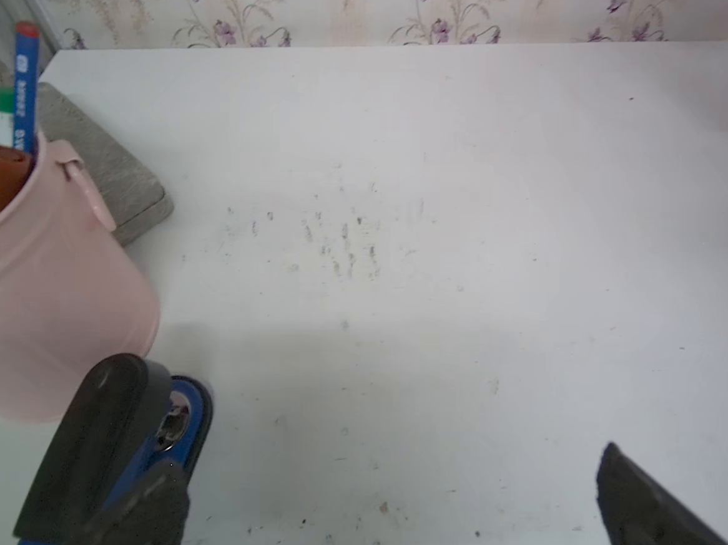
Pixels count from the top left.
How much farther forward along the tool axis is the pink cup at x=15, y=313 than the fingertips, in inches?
Around 2.6 inches
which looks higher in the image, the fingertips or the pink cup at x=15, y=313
The pink cup at x=15, y=313
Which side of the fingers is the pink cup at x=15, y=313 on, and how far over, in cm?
Left: 14.2 centimeters
